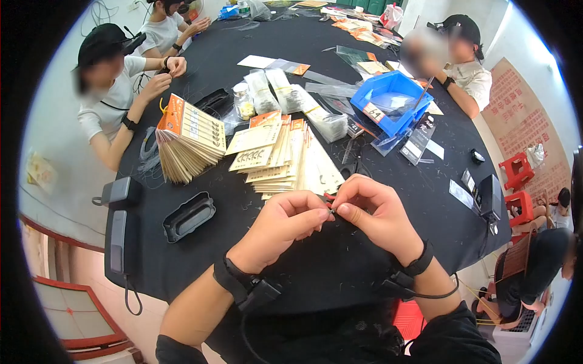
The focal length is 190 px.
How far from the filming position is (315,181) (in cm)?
30.6

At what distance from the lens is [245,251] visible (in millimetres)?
208

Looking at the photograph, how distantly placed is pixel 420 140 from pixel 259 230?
1.340 ft

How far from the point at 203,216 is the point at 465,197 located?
582 millimetres

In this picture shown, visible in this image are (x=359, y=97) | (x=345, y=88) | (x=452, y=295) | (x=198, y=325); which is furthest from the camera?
(x=345, y=88)

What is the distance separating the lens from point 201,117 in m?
0.28

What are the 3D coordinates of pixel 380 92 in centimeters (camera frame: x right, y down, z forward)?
(19.9, -26.0, 39.8)

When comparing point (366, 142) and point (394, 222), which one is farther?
point (366, 142)

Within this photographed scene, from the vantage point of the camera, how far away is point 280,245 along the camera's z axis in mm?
210

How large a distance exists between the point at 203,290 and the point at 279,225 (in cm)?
13.6

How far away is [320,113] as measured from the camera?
36.6 centimetres

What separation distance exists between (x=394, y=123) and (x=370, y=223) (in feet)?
0.78

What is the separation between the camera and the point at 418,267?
8.05 inches

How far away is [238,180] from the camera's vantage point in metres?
0.32

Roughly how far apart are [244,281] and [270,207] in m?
0.10

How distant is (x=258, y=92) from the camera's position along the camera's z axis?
1.285ft

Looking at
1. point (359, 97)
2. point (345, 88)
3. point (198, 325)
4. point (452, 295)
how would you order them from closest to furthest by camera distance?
point (198, 325) < point (452, 295) < point (359, 97) < point (345, 88)

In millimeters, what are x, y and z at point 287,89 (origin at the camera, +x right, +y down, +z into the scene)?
(-36, -249, 392)

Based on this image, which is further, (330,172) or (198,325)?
(330,172)

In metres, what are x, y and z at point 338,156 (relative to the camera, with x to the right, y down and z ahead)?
(0.068, -0.072, 0.347)

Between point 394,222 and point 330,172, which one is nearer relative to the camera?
point 394,222

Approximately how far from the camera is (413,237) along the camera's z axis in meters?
0.21

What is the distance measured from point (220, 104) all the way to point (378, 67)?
0.51 metres
